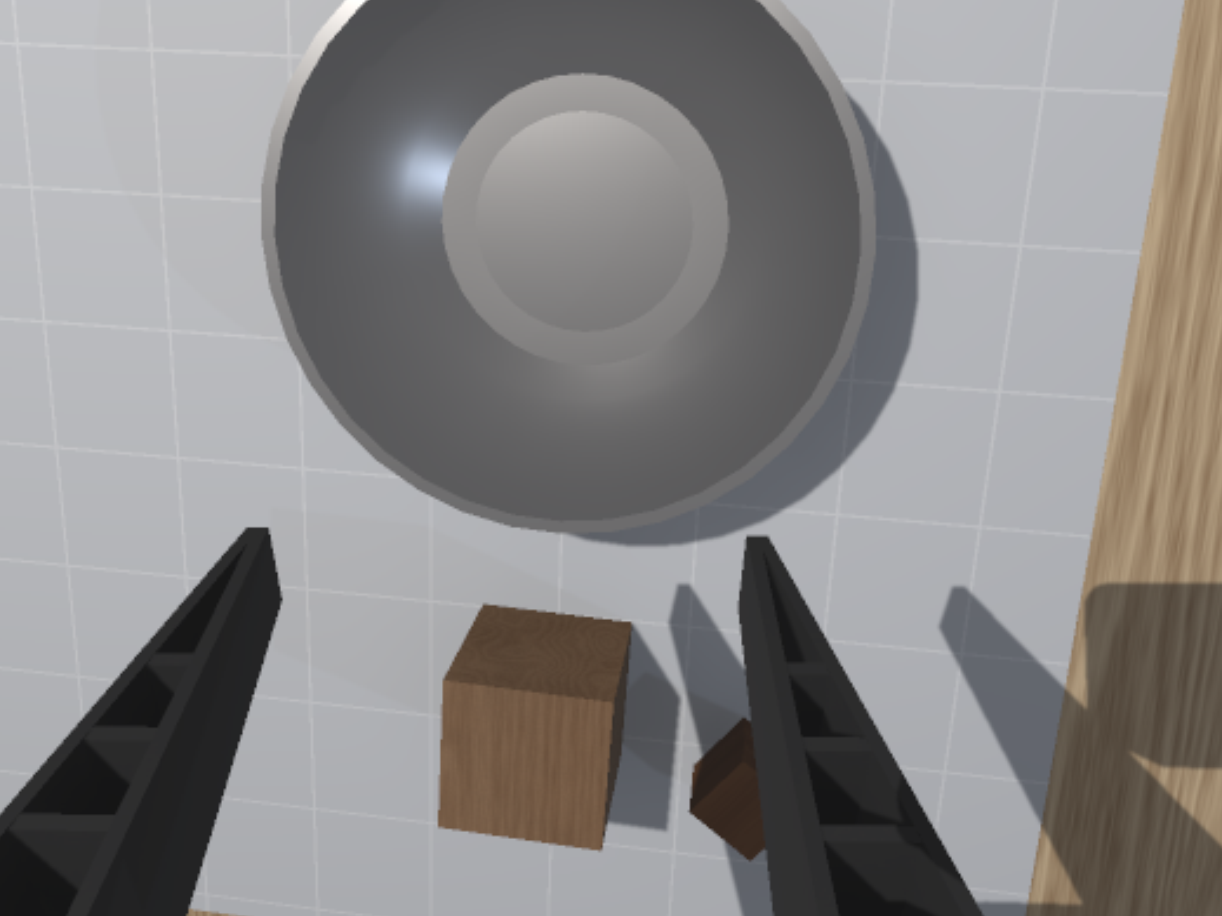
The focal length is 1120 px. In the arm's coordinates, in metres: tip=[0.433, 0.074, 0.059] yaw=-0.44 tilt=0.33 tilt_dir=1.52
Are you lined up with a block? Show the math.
Block: pixel (731, 792)
Spot straight below the gripper: (624, 344)
Error right in the image ≈ 0.032 m
Error up in the image ≈ -0.112 m
Image right, in the arm's axes = (cos(yaw), sin(yaw)) = (cos(-0.44), sin(-0.44)) = (0.905, -0.426)
Image up, in the arm's axes = (-sin(yaw), cos(yaw)) = (0.426, 0.905)
Move = error right × image right + error up × image up = 0.032 × (0.905, -0.426) + (-0.112) × (0.426, 0.905) = (-0.019, -0.115) m
New position = tip + move = (0.433, 0.074) + (-0.019, -0.115) = (0.414, -0.041) m
Length of the move = √((-0.019)² + (-0.115)²) = 0.117 m
Lined up (within 0.02 m)? 0.117 ≥ 0.02, so no
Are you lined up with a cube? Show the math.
Cube: pixel (533, 726)
Spot straight below the gripper: (624, 344)
Error right in the image ≈ -0.016 m
Error up in the image ≈ -0.085 m
Image right, in the arm's axes = (cos(yaw), sin(yaw)) = (cos(-0.44), sin(-0.44)) = (0.905, -0.426)
Image up, in the arm's axes = (-sin(yaw), cos(yaw)) = (0.426, 0.905)
Move = error right × image right + error up × image up = -0.016 × (0.905, -0.426) + (-0.085) × (0.426, 0.905) = (-0.051, -0.070) m
New position = tip + move = (0.433, 0.074) + (-0.051, -0.070) = (0.382, 0.004) m
Length of the move = √((-0.051)² + (-0.070)²) = 0.087 m
Lined up (within 0.02 m)? 0.087 ≥ 0.02, so no
